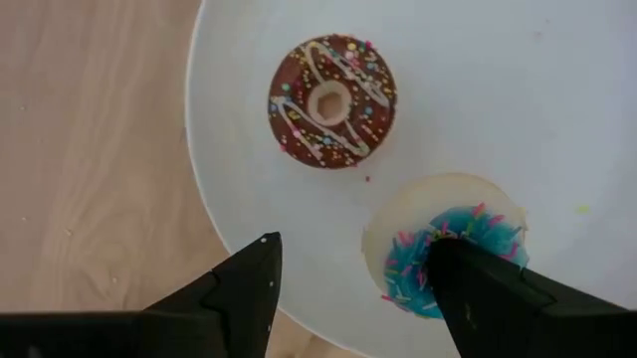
Looking through the wrist camera, the vertical separation between the gripper's forward line and the tiny brown donut is 48 mm up.
Looking through the wrist camera, the vertical separation between the gripper's forward line and the round white plate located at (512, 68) is 55 mm up.
To reach the round white plate, the hand has to go right.
The approach depth from the fingertips to the round white plate is about 30 mm.
The left/right displacement of the tiny brown donut relative to the tool tip is 6 mm left.
